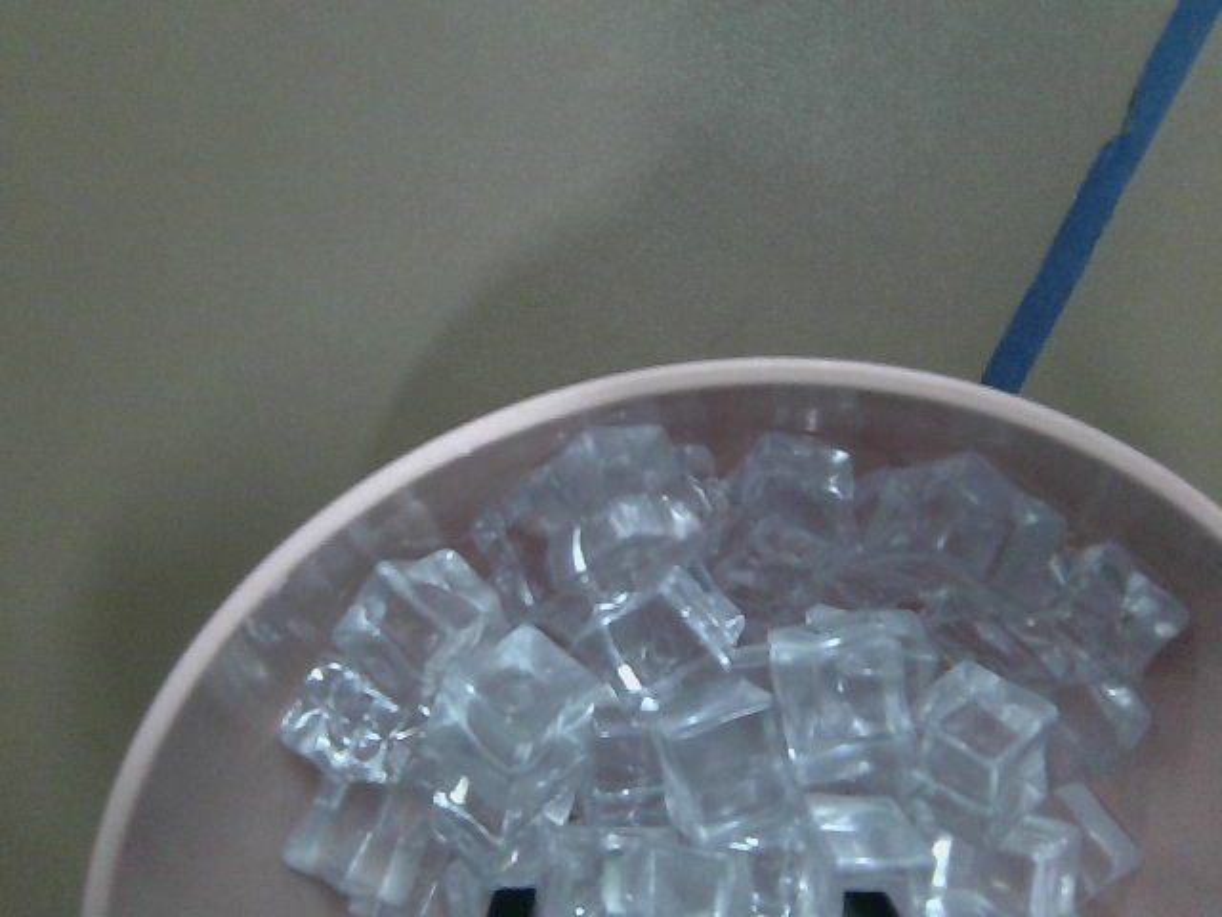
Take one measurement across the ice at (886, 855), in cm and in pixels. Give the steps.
Physical size ≈ 1.9 cm
Endpoints: (831, 855), (930, 855)
Apparent size = 930 − 831 = 99 px
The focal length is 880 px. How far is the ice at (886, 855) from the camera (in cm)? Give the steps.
Distance = focal length × physical size / apparent size = 880 × 1.9 / 99 = 16.9 cm
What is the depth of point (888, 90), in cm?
20.7
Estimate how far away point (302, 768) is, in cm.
17.3
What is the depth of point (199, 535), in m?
0.220
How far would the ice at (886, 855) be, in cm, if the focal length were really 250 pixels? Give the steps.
Distance = focal length × physical size / apparent size = 250 × 1.9 / 99 = 4.8 cm
